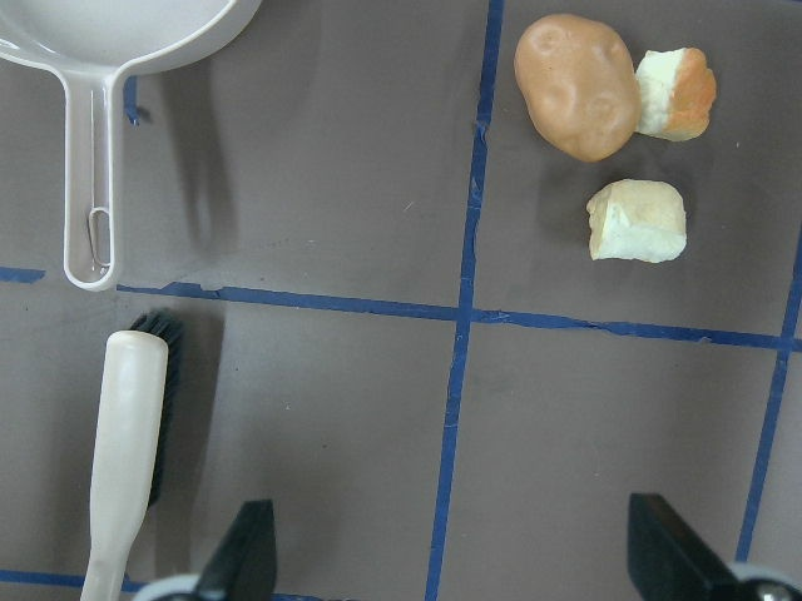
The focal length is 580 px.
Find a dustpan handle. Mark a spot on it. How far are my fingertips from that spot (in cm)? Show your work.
Where the fingertips would meet: at (446, 510), depth ~ 16.0 cm
Dustpan handle: at (93, 128), depth ~ 33.9 cm
Forward = object depth - fingertip depth = 33.9 - 16.0 = 17.9 cm
Right of the fingertips ~ -19.3 cm
Down from the fingertips ~ -15.8 cm
Distance = sqrt(forward**2 + right**2 + down**2) = sqrt(17.9**2 + (-19.3)**2 + (-15.8)**2) = 30.7 cm
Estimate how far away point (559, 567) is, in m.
0.453
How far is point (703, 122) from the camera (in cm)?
36.5
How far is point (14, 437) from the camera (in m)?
0.435
